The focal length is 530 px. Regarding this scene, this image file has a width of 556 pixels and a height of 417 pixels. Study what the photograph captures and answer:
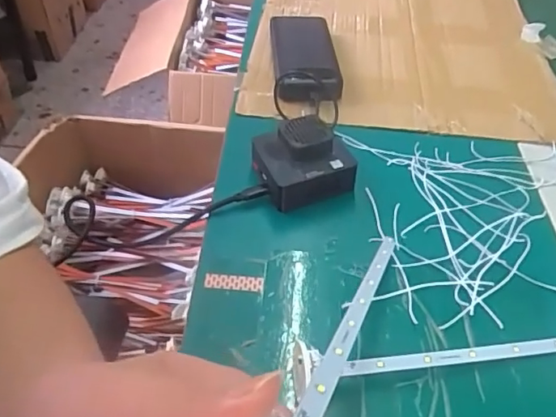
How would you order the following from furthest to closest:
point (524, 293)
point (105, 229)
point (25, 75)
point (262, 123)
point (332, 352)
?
point (25, 75) > point (105, 229) > point (262, 123) > point (524, 293) > point (332, 352)

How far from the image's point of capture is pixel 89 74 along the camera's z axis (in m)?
2.008

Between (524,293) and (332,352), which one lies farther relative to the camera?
(524,293)

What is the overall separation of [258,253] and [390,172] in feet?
0.510

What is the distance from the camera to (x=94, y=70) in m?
2.024

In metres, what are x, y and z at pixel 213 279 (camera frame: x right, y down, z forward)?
(-0.049, 0.054, 0.413)

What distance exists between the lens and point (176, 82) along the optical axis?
4.543ft

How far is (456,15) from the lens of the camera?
0.728m

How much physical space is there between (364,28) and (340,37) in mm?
54

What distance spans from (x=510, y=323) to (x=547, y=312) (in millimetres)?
32

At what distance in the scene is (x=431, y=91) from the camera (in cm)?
59.6

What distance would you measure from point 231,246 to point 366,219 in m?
0.117

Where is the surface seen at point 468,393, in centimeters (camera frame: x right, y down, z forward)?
(12.6, 12.0, 35.2)

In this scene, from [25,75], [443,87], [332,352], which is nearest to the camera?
[332,352]

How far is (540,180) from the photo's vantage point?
496 millimetres

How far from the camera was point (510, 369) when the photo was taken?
0.361 metres

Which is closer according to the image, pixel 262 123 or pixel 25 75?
pixel 262 123

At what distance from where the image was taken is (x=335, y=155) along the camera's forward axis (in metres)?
0.465

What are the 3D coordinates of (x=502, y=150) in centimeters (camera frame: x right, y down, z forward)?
(23.0, -6.0, 52.6)

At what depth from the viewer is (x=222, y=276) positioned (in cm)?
41.4

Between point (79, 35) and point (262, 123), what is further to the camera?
point (79, 35)

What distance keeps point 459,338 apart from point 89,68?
1.959m

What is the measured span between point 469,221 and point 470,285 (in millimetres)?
68
